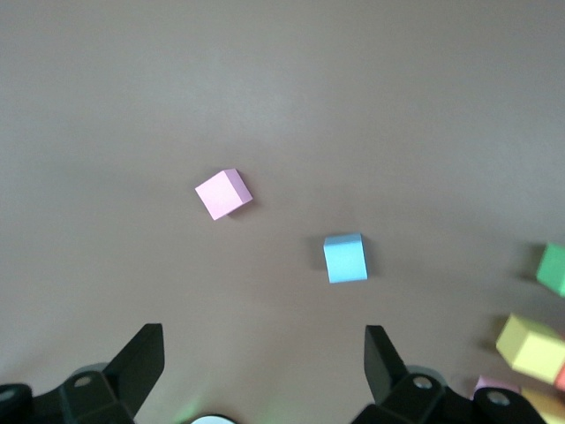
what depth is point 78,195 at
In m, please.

Approximately 0.674 metres.

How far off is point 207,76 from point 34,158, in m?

0.396 metres or so.

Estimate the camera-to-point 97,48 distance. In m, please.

Point 97,48 sits about 0.611 metres away.

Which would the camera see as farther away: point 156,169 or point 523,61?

Point 156,169 sits farther back.

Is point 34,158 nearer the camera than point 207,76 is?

Nope

